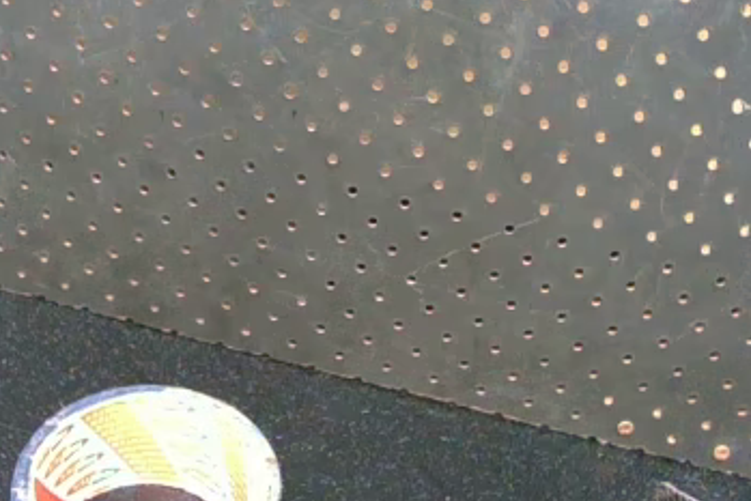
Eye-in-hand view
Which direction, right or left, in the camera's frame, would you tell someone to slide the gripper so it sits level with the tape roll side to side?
left
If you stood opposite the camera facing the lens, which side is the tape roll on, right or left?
right
